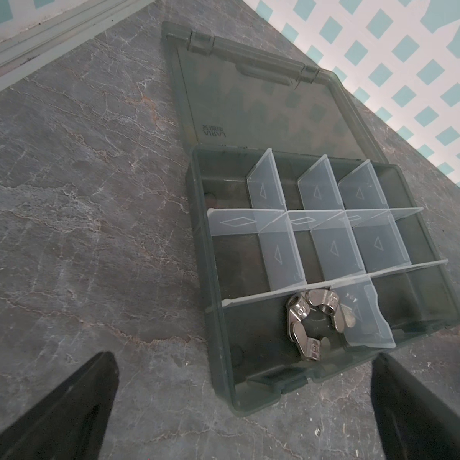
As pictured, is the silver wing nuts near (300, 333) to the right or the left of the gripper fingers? right
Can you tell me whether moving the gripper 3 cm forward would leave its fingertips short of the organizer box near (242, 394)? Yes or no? yes
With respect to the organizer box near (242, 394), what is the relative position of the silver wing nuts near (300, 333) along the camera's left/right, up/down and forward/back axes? right by 5.4 cm, then up by 2.1 cm, then forward by 5.0 cm
